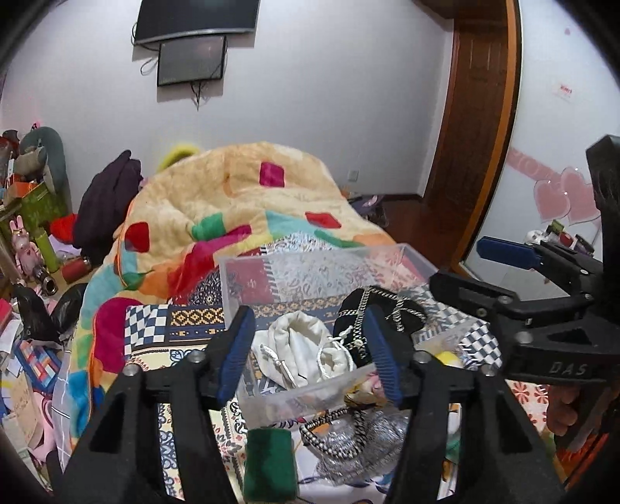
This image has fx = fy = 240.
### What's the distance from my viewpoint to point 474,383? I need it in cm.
6.0

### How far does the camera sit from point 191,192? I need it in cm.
63.0

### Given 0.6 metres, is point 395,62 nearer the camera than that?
no

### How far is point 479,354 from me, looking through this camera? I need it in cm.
23.9

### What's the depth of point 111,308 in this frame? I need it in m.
0.332

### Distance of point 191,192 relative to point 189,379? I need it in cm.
68.3

